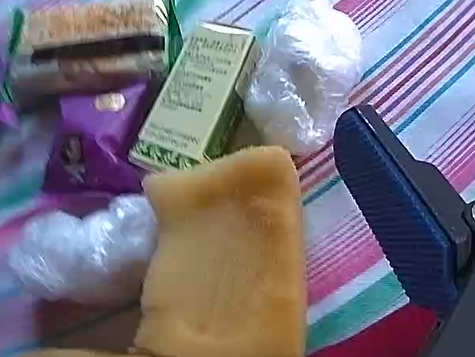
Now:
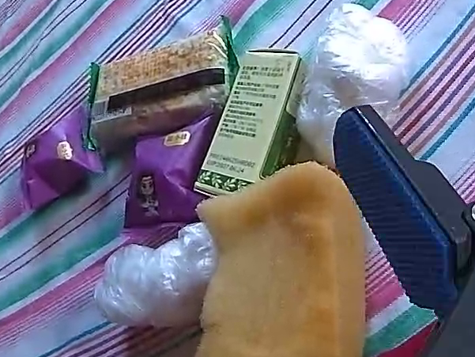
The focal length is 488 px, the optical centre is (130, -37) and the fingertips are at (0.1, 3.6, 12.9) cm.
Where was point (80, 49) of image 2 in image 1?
out of view
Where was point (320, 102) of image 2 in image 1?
[275, 86]
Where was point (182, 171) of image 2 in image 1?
[114, 137]
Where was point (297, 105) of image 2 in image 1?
[247, 85]
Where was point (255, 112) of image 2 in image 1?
[203, 86]
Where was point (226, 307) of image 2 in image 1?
[170, 289]
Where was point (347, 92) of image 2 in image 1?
[305, 79]
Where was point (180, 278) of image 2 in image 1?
[113, 254]
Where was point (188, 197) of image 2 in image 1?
[119, 166]
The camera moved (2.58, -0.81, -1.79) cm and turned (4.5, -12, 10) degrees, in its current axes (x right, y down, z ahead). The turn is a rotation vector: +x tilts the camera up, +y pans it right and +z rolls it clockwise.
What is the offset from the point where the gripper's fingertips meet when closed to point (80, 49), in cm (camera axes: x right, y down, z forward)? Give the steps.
In image 1: out of view, so can't triangulate
Depth by eye ≈ 37.8 cm
Right of the camera = (x - centre x) * depth / focal length = (80 - 130) * 37.8 / 488 = -3.9 cm
Down from the camera = (y - centre y) * depth / focal length = (49 - (-37)) * 37.8 / 488 = 6.7 cm
From the fingertips = (right, down, depth) - fingertips = (-3.9, 6.7, 37.8) - (0.1, 3.6, 12.9) = (-4.0, 3.1, 24.9) cm
Between the fingers? no
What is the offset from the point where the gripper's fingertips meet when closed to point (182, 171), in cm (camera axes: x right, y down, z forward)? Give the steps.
In image 1: (114, 137)
Lens distortion: significant, but it mostly cancels in the depth
With the camera's turn undone = (114, 137) rotated by (-4.5, 12, -10) degrees = (254, 177)
Parallax in x = 254 - 182 = 72 px
Pixels from centre = 254 - 130 = 124 px
Depth = (focal length * move right - pixels from centre * move ahead) / parallax = (488 * 2.58 - 124 * (-1.79)) / 72 = (1259.04 - (-221.96)) / 72 = 1481 / 72 = 20.6 cm
Right of the camera ≈ 2.4 cm
Down from the camera ≈ 9.4 cm
From the fingertips = (right, down, depth) - fingertips = (2.4, 9.4, 20.6) - (0.1, 3.6, 12.9) = (2.3, 5.8, 7.7) cm
Between the fingers? no
